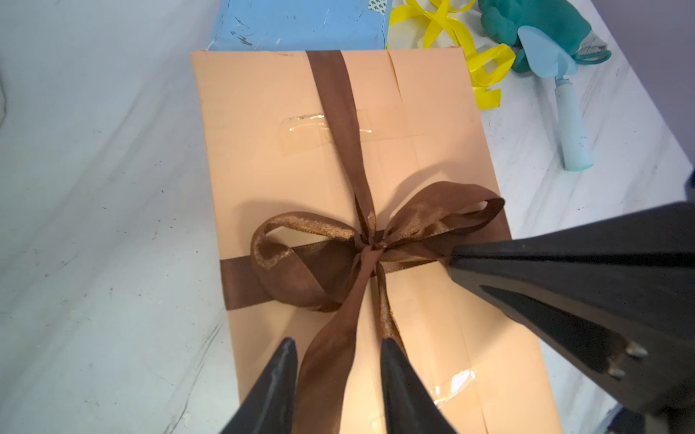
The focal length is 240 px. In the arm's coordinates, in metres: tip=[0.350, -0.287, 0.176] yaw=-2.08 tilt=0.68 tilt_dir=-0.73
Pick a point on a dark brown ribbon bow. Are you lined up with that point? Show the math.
Dark brown ribbon bow: at (372, 244)
Spot straight below the gripper: (342, 351)
Gap right in the picture: about 0.018 m
Gap up in the picture: about 0.040 m
Picture right, in the arm's axes = (cos(yaw), sin(yaw)) = (cos(-2.08), sin(-2.08)) = (-0.487, -0.873)
Picture up, in the arm's axes = (-sin(yaw), cos(yaw)) = (0.873, -0.487)
Move = gap right * picture right + gap up * picture up = 0.018 * (-0.487, -0.873) + 0.040 * (0.873, -0.487) = (0.026, -0.035) m
New position = tip + move = (0.350, -0.287) + (0.026, -0.035) = (0.376, -0.322) m
Length of the move = sqrt(0.026^2 + (-0.035)^2) = 0.044 m
Lined up (within 0.02 m)? 0.044 >= 0.02, so no
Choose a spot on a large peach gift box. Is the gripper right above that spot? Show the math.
Large peach gift box: at (262, 150)
Spot straight below the gripper: (342, 351)
Gap right in the picture: about -0.037 m
Gap up in the picture: about 0.082 m
Picture right, in the arm's axes = (cos(yaw), sin(yaw)) = (cos(-2.08), sin(-2.08)) = (-0.487, -0.873)
Picture up, in the arm's axes = (-sin(yaw), cos(yaw)) = (0.873, -0.487)
Move = gap right * picture right + gap up * picture up = -0.037 * (-0.487, -0.873) + 0.082 * (0.873, -0.487) = (0.090, -0.008) m
New position = tip + move = (0.350, -0.287) + (0.090, -0.008) = (0.440, -0.295) m
Length of the move = sqrt(0.090^2 + (-0.008)^2) = 0.090 m
Lined up (within 0.02 m)? 0.090 >= 0.02, so no
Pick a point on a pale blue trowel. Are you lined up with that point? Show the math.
Pale blue trowel: at (564, 105)
Spot straight below the gripper: (342, 351)
Gap right in the picture: about 0.306 m
Gap up in the picture: about 0.215 m
Picture right, in the arm's axes = (cos(yaw), sin(yaw)) = (cos(-2.08), sin(-2.08)) = (-0.487, -0.873)
Picture up, in the arm's axes = (-sin(yaw), cos(yaw)) = (0.873, -0.487)
Move = gap right * picture right + gap up * picture up = 0.306 * (-0.487, -0.873) + 0.215 * (0.873, -0.487) = (0.039, -0.372) m
New position = tip + move = (0.350, -0.287) + (0.039, -0.372) = (0.389, -0.659) m
Length of the move = sqrt(0.039^2 + (-0.372)^2) = 0.374 m
Lined up (within 0.02 m)? 0.374 >= 0.02, so no
